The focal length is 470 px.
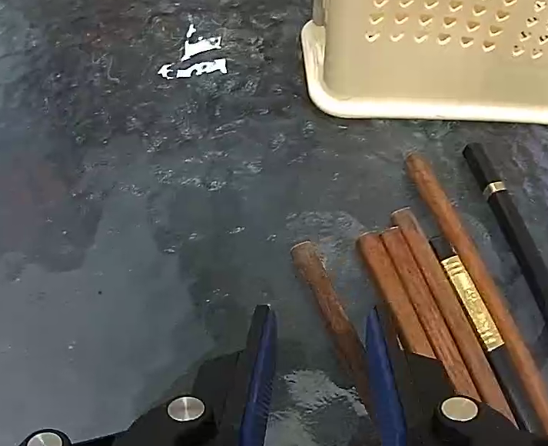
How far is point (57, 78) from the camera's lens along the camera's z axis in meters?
0.187

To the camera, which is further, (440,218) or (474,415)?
(440,218)

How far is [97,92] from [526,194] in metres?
0.177

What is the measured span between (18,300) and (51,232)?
26mm

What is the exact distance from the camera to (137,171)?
0.532ft

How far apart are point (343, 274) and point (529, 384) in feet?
0.218

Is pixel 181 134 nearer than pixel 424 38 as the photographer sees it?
No

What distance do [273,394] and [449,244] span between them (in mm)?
74

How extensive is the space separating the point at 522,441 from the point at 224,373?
0.186ft

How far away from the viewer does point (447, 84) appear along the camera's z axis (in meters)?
0.166

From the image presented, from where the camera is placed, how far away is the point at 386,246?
143mm

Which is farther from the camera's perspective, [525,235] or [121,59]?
[121,59]

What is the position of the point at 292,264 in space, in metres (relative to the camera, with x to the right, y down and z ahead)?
(0.006, 0.013, 0.146)

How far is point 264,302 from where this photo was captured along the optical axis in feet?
0.457

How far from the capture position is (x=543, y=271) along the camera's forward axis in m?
0.141

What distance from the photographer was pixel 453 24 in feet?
0.467

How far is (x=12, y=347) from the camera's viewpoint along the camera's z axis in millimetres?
127

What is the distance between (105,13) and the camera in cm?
21.3

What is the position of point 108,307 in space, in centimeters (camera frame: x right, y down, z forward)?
(-5.0, 2.6, 13.6)

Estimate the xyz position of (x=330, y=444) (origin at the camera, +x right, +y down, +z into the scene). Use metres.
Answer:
(0.014, 0.060, 0.118)

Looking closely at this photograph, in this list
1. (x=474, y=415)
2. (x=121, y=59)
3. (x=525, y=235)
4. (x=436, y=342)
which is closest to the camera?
(x=474, y=415)

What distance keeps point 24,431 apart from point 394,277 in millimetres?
120

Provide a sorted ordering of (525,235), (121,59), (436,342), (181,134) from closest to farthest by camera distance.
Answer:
(436,342), (525,235), (181,134), (121,59)
